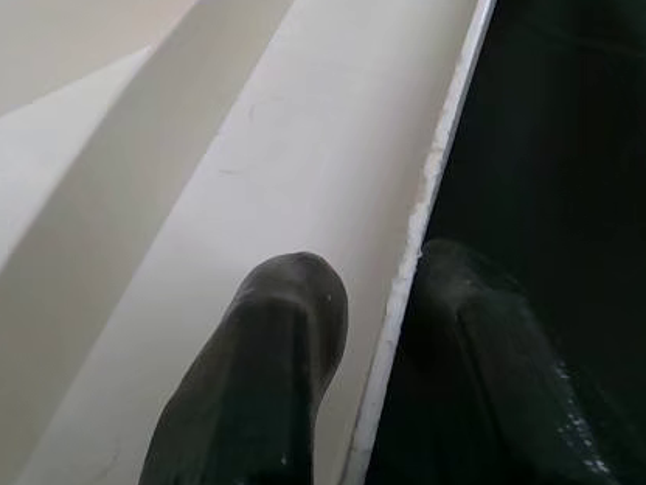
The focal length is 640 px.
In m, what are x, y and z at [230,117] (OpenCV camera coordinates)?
(-0.029, -0.039, 0.195)

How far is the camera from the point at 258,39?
0.681ft

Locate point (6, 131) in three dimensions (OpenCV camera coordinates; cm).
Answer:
(-9.8, -3.4, 19.1)

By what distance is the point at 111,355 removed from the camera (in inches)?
5.90

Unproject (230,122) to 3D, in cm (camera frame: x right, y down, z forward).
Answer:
(-2.8, -3.7, 19.3)

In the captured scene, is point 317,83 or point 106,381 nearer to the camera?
point 106,381

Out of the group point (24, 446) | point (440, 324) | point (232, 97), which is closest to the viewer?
point (440, 324)

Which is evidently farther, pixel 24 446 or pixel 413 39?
pixel 413 39

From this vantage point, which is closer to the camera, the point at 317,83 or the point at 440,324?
the point at 440,324

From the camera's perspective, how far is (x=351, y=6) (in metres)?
0.231

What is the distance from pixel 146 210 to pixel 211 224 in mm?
18

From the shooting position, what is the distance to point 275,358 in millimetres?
68

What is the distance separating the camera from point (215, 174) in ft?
0.592

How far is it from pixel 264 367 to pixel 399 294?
26mm

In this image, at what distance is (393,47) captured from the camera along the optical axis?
8.40 inches

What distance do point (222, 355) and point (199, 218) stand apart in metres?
0.106

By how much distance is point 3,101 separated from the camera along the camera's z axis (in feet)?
0.635

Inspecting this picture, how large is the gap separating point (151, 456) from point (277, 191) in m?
0.117

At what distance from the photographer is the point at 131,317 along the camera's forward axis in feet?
0.510

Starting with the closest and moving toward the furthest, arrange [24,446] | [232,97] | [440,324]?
1. [440,324]
2. [24,446]
3. [232,97]

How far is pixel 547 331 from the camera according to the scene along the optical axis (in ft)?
0.240
